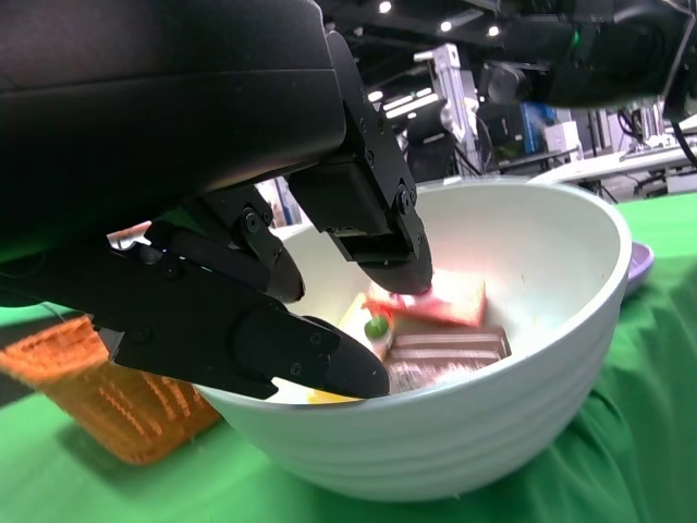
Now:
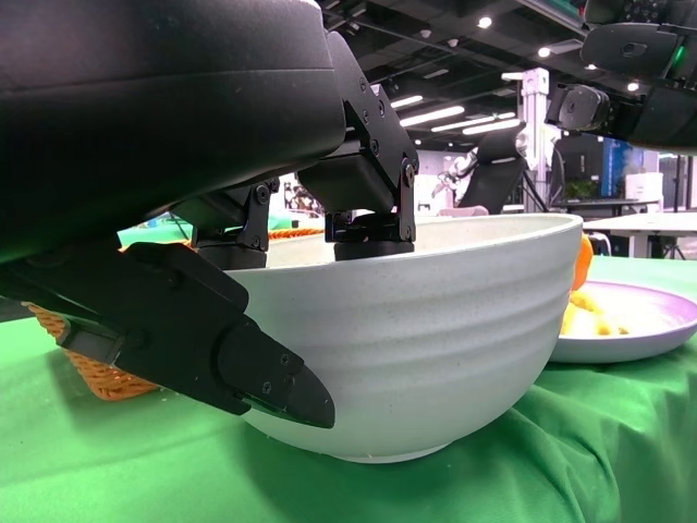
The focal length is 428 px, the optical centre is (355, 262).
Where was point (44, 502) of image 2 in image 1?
out of view
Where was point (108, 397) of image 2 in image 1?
[142, 461]
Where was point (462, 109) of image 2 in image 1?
[380, 94]
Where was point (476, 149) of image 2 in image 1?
[405, 132]
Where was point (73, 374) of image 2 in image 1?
[94, 448]
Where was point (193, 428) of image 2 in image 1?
[241, 468]
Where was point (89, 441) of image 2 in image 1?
[145, 507]
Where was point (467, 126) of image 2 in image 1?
[389, 110]
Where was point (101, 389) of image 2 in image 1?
[134, 455]
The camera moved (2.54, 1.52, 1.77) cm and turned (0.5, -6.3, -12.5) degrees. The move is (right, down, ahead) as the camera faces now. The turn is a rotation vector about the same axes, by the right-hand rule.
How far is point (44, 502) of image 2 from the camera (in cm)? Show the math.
Same point in image 1: out of view, so can't triangulate
Estimated depth ≈ 17.7 cm
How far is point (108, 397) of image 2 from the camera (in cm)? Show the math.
Same point in image 1: (142, 461)
Lens distortion: small
Corrected for the turn = (142, 461) rotated by (-0.5, 6.3, 12.5) degrees = (161, 412)
Disparity in x = 161 - 108 = 53 px
Pixels from centre = 161 - 355 = -194 px
Depth = (focal length * move right - pixels from centre * move ahead) / disparity = (428 * 2.54 - (-194) * 1.77) / 53 = (1087.12 - (-343.38)) / 53 = 1430.5 / 53 = 27.0 cm
